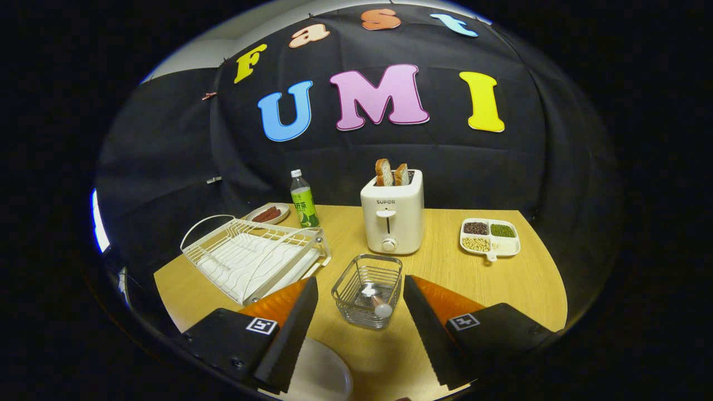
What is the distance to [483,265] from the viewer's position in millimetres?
298

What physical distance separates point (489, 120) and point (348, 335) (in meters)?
0.81

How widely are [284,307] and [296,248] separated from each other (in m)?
0.39

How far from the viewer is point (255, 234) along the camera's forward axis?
1.849ft

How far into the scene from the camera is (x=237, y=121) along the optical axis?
76.4 cm

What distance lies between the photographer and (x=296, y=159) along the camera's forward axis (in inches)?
30.43

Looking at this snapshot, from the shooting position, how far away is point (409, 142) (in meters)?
0.60

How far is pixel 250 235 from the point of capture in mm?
533

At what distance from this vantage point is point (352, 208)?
69.0cm

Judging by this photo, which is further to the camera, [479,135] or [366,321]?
[479,135]

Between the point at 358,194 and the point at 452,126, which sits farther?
the point at 358,194

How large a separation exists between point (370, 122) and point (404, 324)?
2.262 ft

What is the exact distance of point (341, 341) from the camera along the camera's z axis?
20.8cm

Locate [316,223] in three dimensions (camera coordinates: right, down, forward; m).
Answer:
(-0.144, 0.055, 0.565)

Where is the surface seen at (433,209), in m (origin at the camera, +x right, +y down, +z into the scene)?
(0.238, 0.006, 0.575)

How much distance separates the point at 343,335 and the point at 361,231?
33.8 cm

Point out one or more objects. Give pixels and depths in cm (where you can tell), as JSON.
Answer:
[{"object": "table", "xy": [501, 279], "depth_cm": 24.8}, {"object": "wire basket", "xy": [368, 289]}, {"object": "dish rack", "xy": [250, 257], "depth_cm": 42.3}, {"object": "white plate", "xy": [320, 376]}]

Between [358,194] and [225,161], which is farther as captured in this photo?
[225,161]
